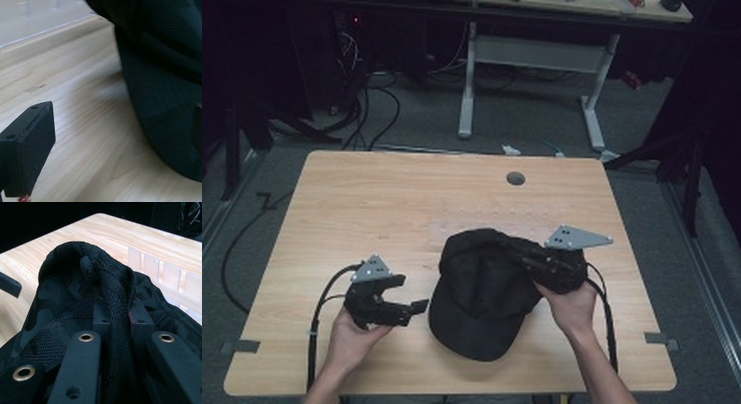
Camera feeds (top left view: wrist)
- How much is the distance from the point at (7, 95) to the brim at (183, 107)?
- Straight line: 15.5 centimetres.
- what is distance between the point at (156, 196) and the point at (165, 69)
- Close to 10.5 centimetres.
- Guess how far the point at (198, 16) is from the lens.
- It's 13.6 centimetres away.
